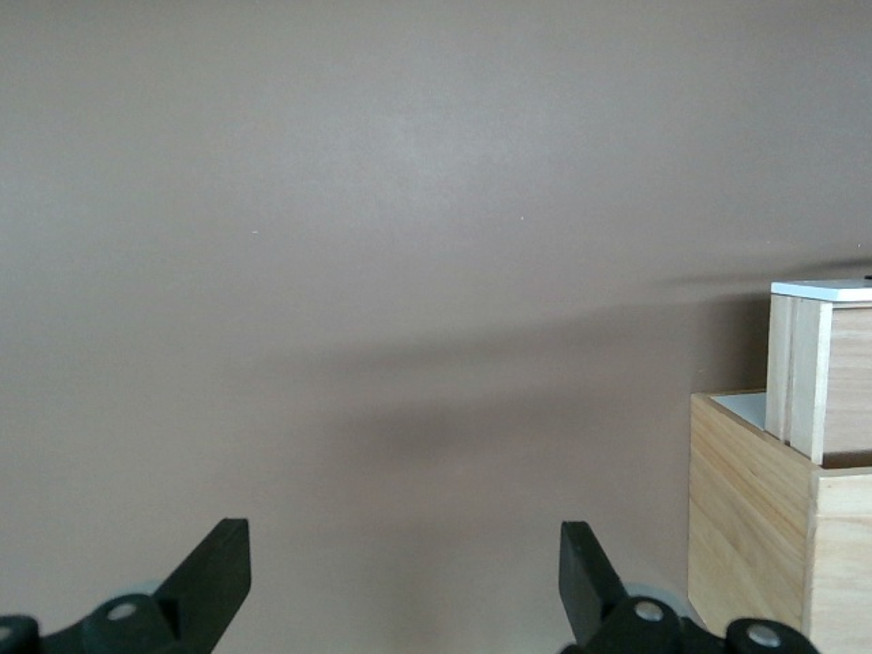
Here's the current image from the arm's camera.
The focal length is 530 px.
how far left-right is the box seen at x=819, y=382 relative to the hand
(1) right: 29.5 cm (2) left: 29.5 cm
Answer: (1)
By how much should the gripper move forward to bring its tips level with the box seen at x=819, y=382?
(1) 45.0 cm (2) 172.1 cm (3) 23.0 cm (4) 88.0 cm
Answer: (3)
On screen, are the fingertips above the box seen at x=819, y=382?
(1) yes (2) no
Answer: (2)
